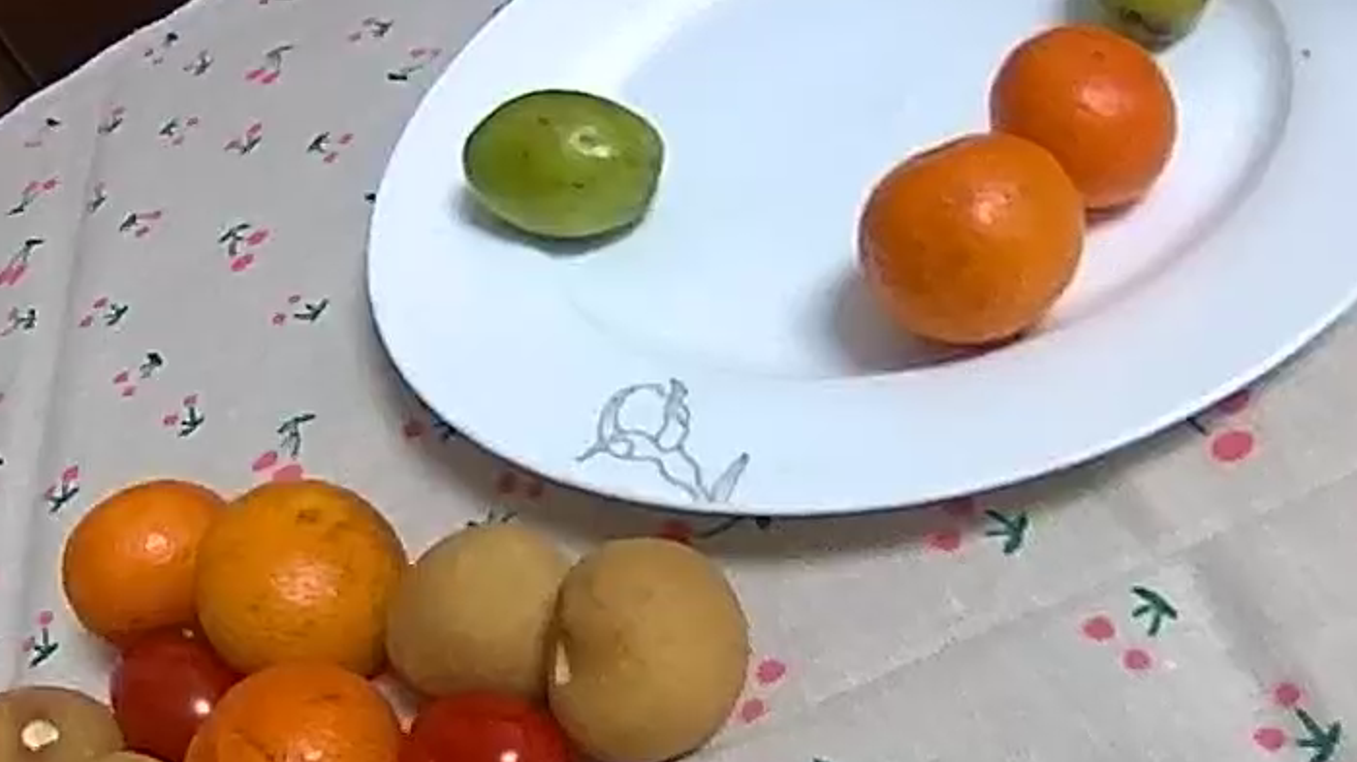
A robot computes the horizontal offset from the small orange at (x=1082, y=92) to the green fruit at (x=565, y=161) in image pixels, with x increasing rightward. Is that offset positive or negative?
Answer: Negative
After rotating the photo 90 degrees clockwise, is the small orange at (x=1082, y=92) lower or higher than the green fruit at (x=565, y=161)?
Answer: Lower
